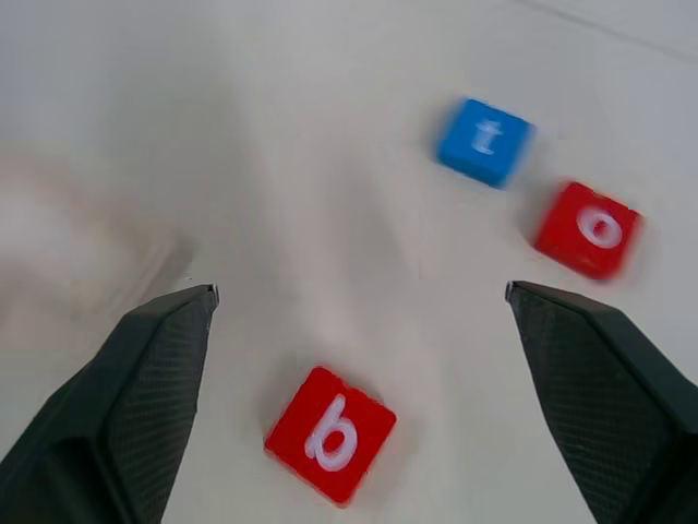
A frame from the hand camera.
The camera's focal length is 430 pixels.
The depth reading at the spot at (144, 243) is 173 mm.
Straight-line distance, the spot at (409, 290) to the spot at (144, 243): 108 mm.
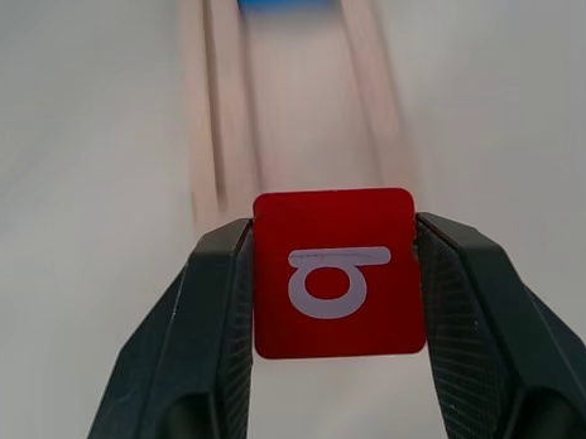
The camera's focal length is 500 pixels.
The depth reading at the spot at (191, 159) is 162 mm.
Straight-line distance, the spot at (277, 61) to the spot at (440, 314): 115 mm.
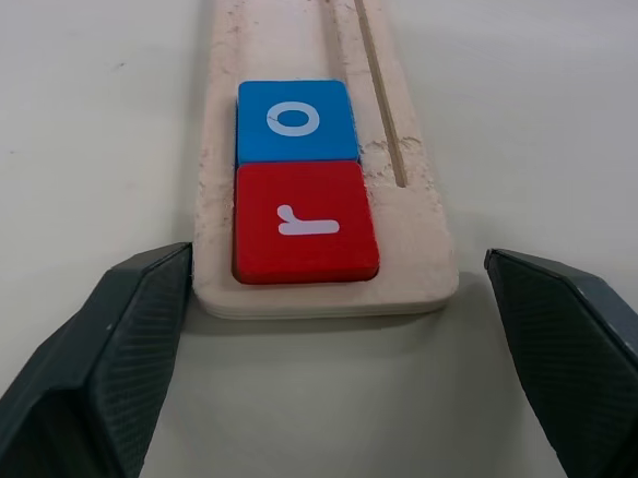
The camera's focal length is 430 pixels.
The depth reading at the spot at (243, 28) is 146 mm.
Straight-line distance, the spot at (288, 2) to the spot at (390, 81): 58 mm.
